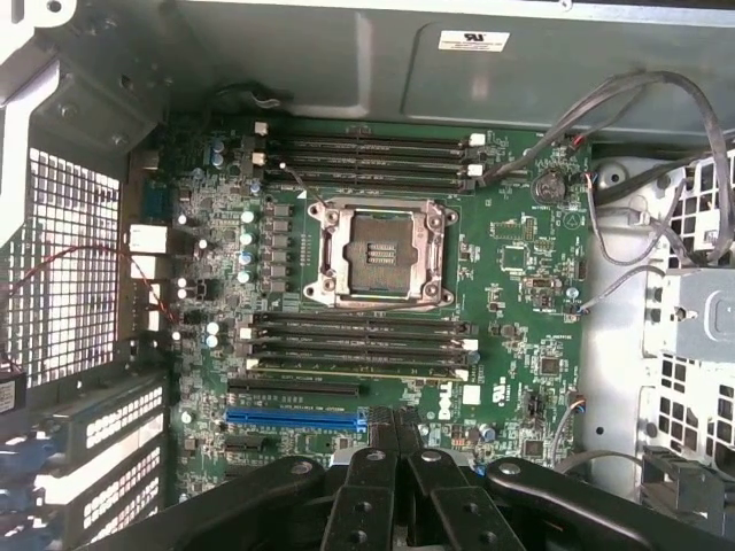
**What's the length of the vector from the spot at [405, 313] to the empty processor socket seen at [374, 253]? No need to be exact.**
2 inches

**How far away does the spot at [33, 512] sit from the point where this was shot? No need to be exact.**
8 inches

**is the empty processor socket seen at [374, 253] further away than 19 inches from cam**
nope

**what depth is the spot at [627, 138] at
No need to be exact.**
13 inches

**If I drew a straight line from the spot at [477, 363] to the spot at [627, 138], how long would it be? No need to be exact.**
8 inches

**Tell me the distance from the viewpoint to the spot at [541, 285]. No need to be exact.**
12 inches

